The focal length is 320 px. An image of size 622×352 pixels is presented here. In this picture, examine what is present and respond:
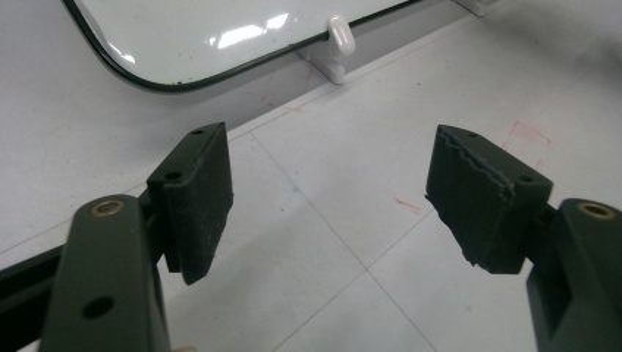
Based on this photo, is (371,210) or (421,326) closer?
(421,326)

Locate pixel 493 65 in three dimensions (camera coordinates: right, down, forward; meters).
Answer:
(0.138, -0.082, 0.236)

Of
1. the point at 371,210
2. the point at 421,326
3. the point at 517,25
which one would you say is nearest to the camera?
the point at 421,326

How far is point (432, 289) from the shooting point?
0.14 meters

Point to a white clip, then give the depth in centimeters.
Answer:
(341, 35), 17.2 centimeters

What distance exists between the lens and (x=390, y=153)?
175mm

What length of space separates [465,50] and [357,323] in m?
0.22

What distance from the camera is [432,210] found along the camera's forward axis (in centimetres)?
15.9

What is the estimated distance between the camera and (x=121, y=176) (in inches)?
5.62

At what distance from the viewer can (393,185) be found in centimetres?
16.3

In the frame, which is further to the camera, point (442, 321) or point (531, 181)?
point (442, 321)

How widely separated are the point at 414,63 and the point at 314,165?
117 millimetres

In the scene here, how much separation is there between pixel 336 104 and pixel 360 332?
122 mm

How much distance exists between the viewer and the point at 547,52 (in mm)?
258

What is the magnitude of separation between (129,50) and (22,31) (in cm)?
11.6

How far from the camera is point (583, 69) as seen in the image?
0.25 m

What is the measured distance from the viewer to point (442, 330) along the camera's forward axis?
5.05 inches

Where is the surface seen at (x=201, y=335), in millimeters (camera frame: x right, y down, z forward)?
(-39, 58, 114)
